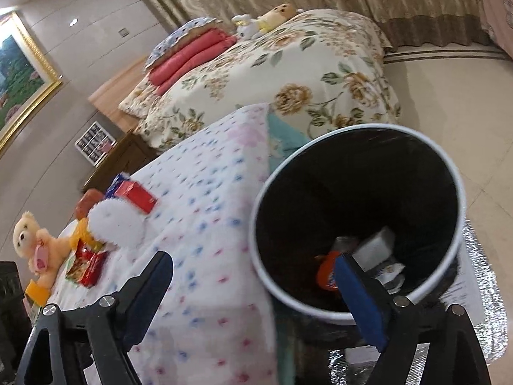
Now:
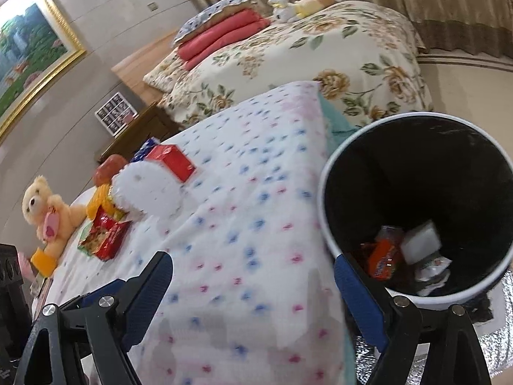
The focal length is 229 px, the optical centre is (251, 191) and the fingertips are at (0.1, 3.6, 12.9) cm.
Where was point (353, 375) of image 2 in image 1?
[293, 380]
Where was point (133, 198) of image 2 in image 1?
[104, 232]
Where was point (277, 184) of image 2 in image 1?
[214, 214]
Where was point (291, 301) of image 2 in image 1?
[218, 315]
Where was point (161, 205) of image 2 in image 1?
[128, 237]
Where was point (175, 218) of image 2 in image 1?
[140, 247]
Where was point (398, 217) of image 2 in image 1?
[353, 227]
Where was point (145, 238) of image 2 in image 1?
[118, 266]
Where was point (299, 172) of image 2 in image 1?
[232, 201]
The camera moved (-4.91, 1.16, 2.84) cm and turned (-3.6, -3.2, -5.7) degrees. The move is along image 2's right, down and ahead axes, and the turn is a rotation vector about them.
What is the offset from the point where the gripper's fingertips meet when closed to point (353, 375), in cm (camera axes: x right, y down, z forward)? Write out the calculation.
In image 1: (293, 380)
Lens distortion: too large to triangulate
Depth by eye ≈ 11.4 cm
Right of the camera ≈ 7.5 cm
Down from the camera ≈ 13.5 cm
Offset = (right, down, depth) - fingertips = (7.5, 13.5, 11.4) - (0.1, 3.6, 12.9) = (7.4, 9.9, -1.5) cm
Between the fingers? no
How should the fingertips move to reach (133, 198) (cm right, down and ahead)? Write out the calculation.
In image 1: (104, 232)
Lens distortion: too large to triangulate
Depth by eye ≈ 23.9 cm
Right of the camera ≈ -13.7 cm
Down from the camera ≈ 0.8 cm
Offset = (right, down, depth) - fingertips = (-13.7, 0.8, 23.9) - (0.1, 3.6, 12.9) = (-13.8, -2.8, 11.0) cm
Between the fingers? no
